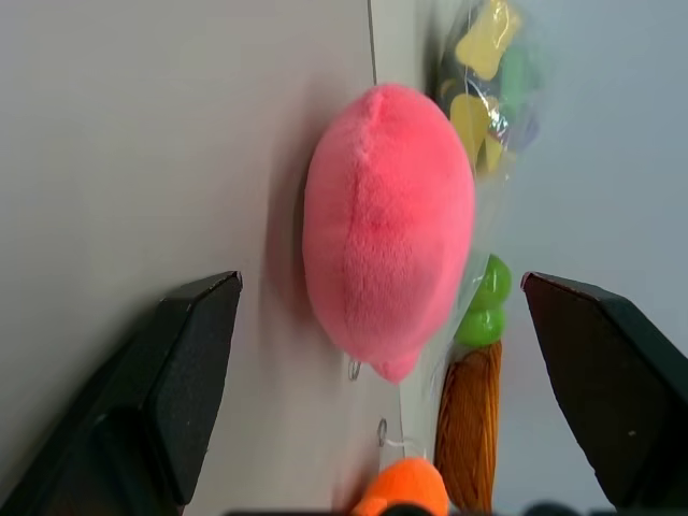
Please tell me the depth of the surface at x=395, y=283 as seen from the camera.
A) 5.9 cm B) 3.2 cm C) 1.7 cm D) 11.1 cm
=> D
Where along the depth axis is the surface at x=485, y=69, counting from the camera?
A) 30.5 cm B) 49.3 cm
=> A
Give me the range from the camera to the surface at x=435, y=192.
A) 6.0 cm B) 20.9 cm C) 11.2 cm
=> C
